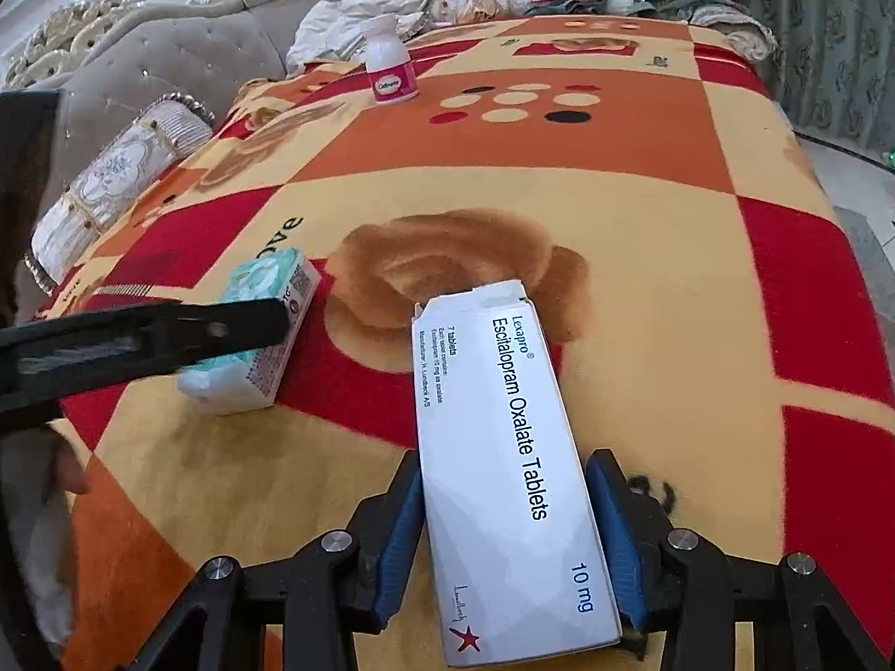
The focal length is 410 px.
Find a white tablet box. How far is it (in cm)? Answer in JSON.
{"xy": [505, 450], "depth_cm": 10.4}
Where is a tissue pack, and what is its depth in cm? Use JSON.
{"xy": [257, 377], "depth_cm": 14.1}
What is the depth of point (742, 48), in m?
0.692
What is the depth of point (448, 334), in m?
0.130
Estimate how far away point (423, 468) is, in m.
0.104
